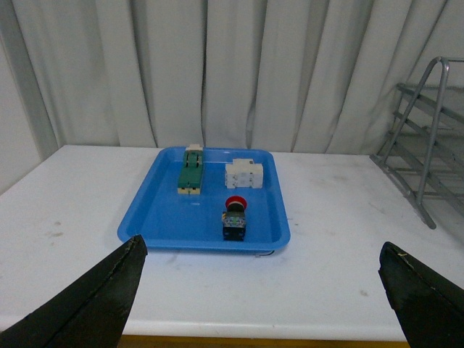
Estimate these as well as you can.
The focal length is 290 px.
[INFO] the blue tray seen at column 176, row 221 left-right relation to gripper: Left
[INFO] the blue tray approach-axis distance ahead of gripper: 0.323 m
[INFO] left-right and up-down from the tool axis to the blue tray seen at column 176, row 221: Left: 0.105 m / down: 0.249 m
